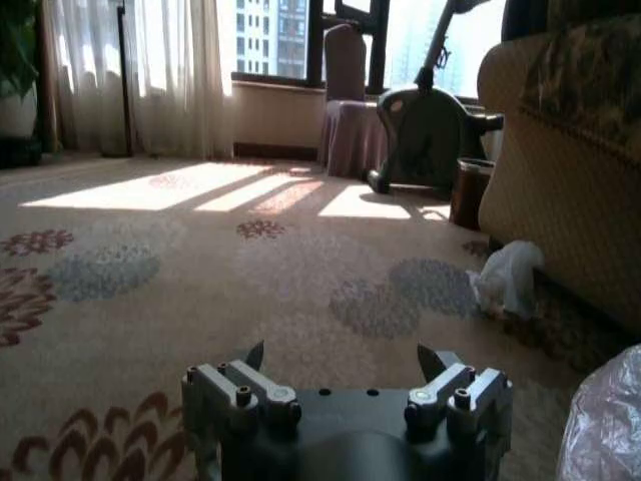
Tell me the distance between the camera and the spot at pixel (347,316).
36.7 in.
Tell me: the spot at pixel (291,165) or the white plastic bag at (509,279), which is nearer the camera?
The white plastic bag at (509,279).
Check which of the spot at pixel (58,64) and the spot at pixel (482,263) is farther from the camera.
The spot at pixel (58,64).
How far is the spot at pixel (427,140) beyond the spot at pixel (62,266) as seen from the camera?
49.4 in.
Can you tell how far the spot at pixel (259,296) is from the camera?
38.4 in.
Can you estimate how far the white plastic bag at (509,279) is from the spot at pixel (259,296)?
29.3 in.
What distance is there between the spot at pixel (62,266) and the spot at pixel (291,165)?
72.0 in.
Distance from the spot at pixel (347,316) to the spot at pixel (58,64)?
106.9 in.
